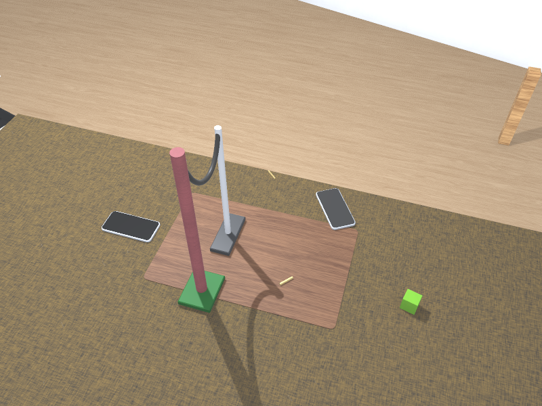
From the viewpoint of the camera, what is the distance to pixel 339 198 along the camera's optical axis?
1.43 metres

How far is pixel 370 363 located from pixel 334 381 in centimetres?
9.2

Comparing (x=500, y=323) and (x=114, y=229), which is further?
(x=114, y=229)

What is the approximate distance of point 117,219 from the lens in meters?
1.38

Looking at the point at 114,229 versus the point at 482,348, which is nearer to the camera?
the point at 482,348

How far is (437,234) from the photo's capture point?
135.2cm

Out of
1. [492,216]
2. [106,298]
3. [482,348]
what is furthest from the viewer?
[492,216]

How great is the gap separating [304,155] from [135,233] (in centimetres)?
129.9

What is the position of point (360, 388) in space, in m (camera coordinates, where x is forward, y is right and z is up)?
(1.072, 0.187, -0.389)

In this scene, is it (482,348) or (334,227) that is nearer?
(482,348)

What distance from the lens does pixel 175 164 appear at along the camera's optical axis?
904 millimetres

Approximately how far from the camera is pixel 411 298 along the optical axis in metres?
1.17

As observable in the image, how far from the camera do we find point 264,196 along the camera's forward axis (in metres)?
1.45

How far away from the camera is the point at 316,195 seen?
143.6 cm

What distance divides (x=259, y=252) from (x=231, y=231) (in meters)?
0.10

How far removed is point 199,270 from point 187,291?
9.9cm

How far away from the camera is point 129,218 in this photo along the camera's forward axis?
137.9cm

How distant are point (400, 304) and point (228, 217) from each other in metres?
0.47

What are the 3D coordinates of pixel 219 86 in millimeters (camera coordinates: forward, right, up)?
(2882, -292, 659)

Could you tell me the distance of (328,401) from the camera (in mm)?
1053

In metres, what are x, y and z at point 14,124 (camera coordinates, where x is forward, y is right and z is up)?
(1.663, -0.834, 0.257)

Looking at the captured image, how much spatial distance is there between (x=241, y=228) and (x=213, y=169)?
302 millimetres

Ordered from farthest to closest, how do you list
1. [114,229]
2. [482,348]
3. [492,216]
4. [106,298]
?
[492,216]
[114,229]
[106,298]
[482,348]
